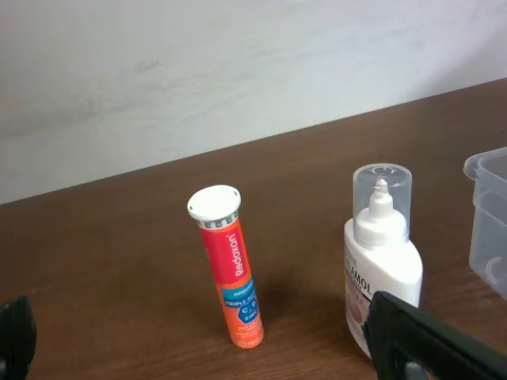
Q1. Listing the white dropper bottle @ 383,263 and the orange tube by position from left to right, someone accidentally reversed the order. Which ended up first, the white dropper bottle @ 383,263 or the orange tube?
A1. the white dropper bottle

Q2. If the orange tube were mistakenly moved to exactly where the white dropper bottle @ 383,263 is, would it shift to the left or right?
A2. right

